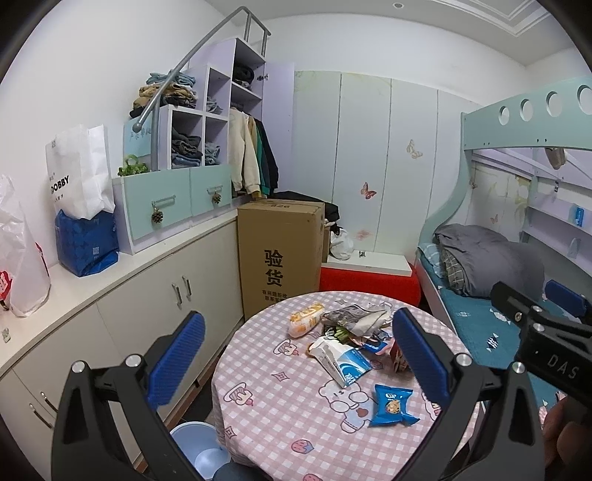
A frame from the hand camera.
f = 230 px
* **camera range to the blue cookie packet at pixel (392, 405):** 279 millimetres
* **dist the pink checked cloth at pixel (281, 419) to the blue cookie packet at pixel (392, 405):** 182 millimetres
* **depth order the tall cardboard box at pixel (279, 252) vs the orange snack bag at pixel (305, 319) - farther:** the tall cardboard box
* **camera-to-spot at pixel (446, 259) distance:** 1264 millimetres
* **camera depth of the pink checked cloth at pixel (281, 419):** 295 millimetres
* **the red bench at pixel (370, 277) range from camera:** 1526 millimetres
* **viewer distance to the spot at pixel (484, 171):** 1336 millimetres
* **camera range to the spot at pixel (355, 252):** 1811 millimetres
